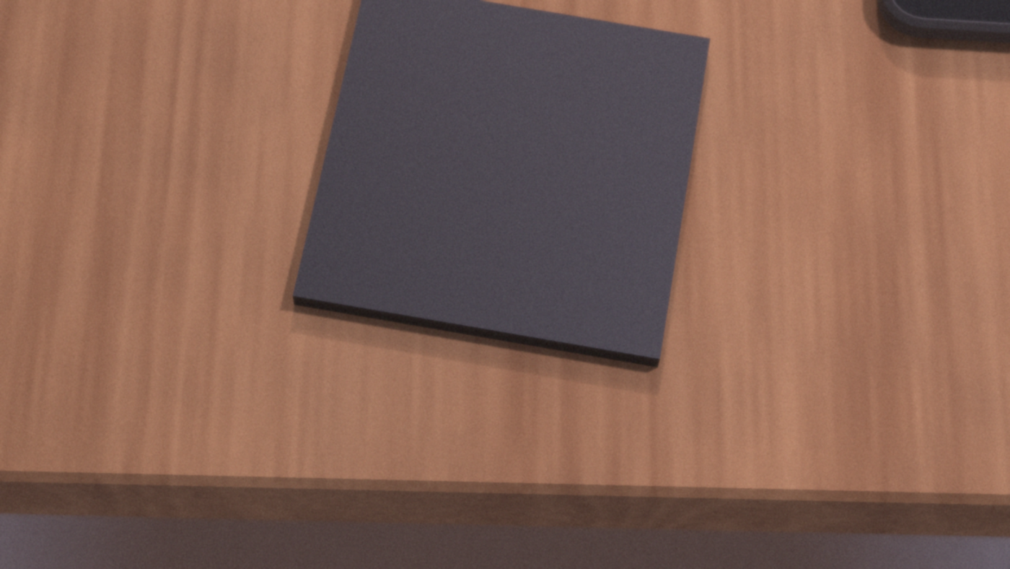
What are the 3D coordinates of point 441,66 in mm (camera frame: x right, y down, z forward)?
(-16, -54, 554)

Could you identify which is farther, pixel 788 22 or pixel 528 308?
pixel 788 22

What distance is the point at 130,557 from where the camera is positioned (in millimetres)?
1397

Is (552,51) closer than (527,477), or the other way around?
(527,477)

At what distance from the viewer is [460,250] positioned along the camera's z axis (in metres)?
0.534

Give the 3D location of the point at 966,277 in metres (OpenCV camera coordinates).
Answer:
(0.112, -0.002, 0.541)

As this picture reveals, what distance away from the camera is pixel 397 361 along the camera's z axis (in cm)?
52.8

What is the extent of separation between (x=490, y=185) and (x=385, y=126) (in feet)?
0.100

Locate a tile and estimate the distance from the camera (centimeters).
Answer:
(507, 176), 54.2 centimeters

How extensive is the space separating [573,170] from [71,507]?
5.73 inches

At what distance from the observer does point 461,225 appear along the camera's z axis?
53.6 centimetres

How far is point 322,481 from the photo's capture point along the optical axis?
51.6cm

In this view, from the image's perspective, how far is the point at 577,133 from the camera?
547 millimetres

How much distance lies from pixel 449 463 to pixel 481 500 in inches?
0.50

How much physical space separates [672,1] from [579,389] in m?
0.110

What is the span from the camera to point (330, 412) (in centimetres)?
52.2

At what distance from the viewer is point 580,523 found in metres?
0.538
